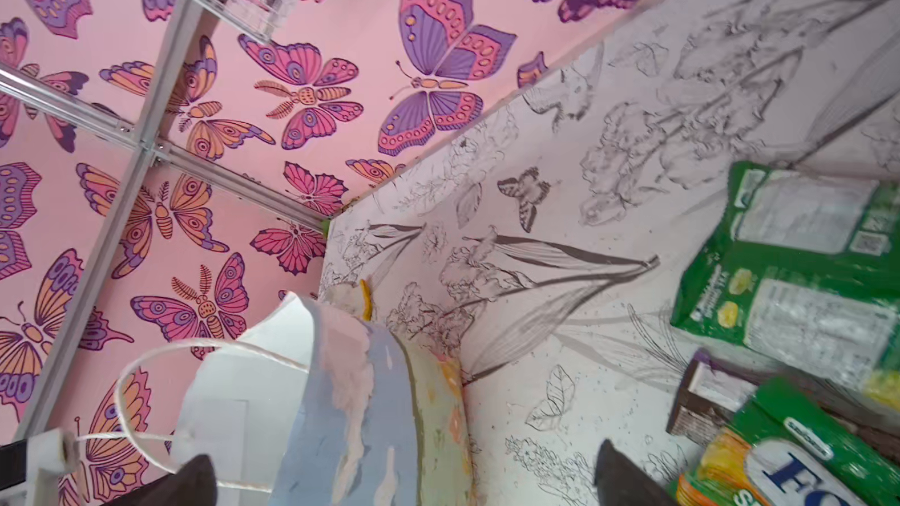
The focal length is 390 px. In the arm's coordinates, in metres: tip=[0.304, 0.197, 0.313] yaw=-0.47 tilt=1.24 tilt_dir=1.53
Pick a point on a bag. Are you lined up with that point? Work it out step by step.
Bag: pixel (321, 413)
Spot straight below the gripper: (732, 498)
Offset right in the picture ≈ -0.160 m
Offset up in the picture ≈ 0.047 m
Picture right, in the arm's axes = (cos(yaw), sin(yaw)) = (cos(-0.47), sin(-0.47)) = (0.892, -0.453)
Picture up, in the arm's axes = (-sin(yaw), cos(yaw)) = (0.453, 0.892)
Move = offset right × picture right + offset up × picture up = -0.160 × (0.892, -0.453) + 0.047 × (0.453, 0.892) = (-0.121, 0.114) m
Target = tip + move = (0.304, 0.197) + (-0.121, 0.114) = (0.183, 0.311) m
Length of the move = √((-0.121)² + 0.114²) = 0.166 m
Lined up (within 0.02 m)? 0.166 ≥ 0.02, so no
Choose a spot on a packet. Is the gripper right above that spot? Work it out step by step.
Packet: pixel (819, 280)
Spot straight below the gripper: (732, 498)
Offset right in the picture ≈ 0.087 m
Offset up in the picture ≈ 0.107 m
Picture right, in the arm's axes = (cos(yaw), sin(yaw)) = (cos(-0.47), sin(-0.47)) = (0.892, -0.453)
Picture up, in the arm's axes = (-sin(yaw), cos(yaw)) = (0.453, 0.892)
Move = offset right × picture right + offset up × picture up = 0.087 × (0.892, -0.453) + 0.107 × (0.453, 0.892) = (0.126, 0.056) m
Target = tip + move = (0.304, 0.197) + (0.126, 0.056) = (0.430, 0.253) m
Length of the move = √(0.126² + 0.056²) = 0.138 m
Lined up (within 0.02 m)? 0.138 ≥ 0.02, so no
